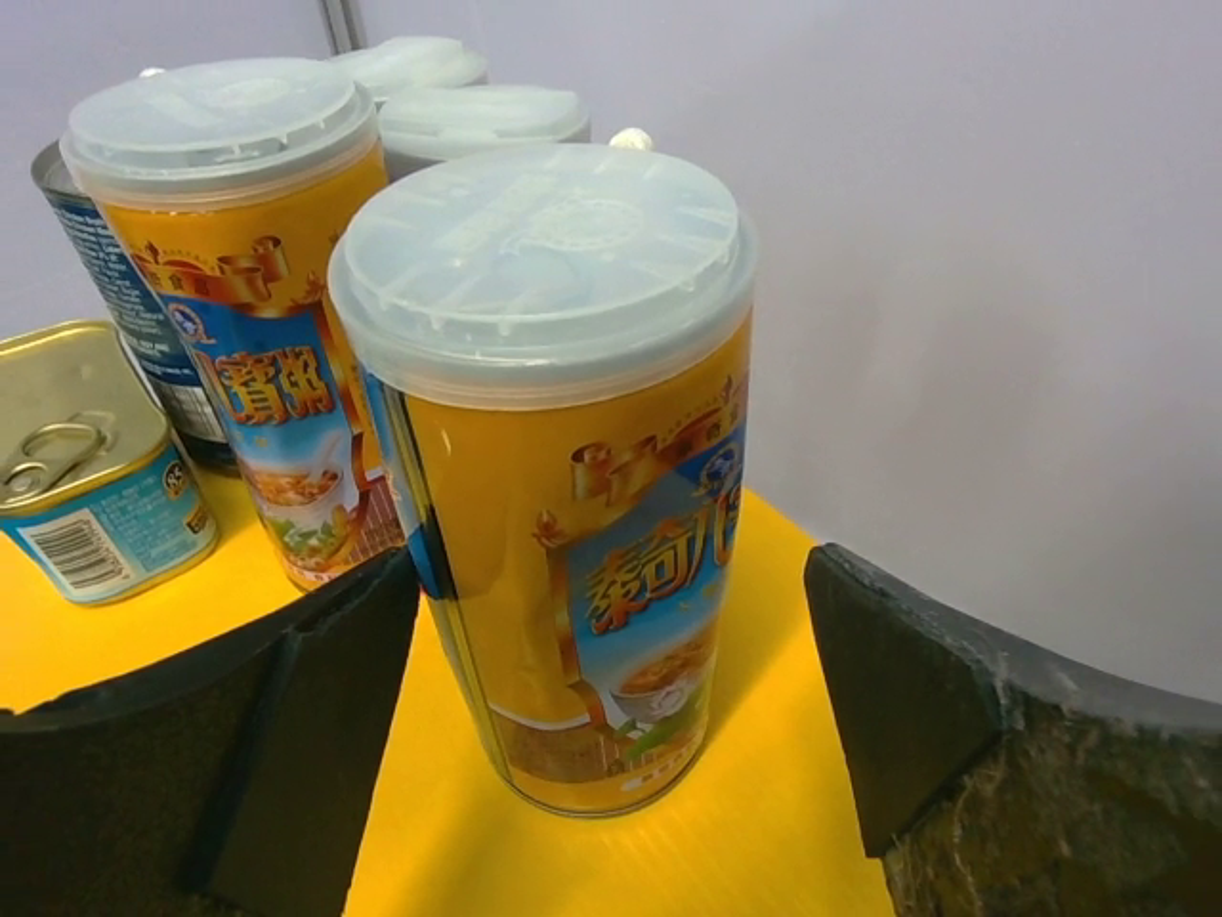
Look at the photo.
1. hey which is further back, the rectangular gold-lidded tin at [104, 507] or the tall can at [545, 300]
The rectangular gold-lidded tin
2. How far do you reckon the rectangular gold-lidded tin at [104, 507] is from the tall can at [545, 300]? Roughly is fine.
19 cm
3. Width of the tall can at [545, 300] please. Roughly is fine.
6 cm
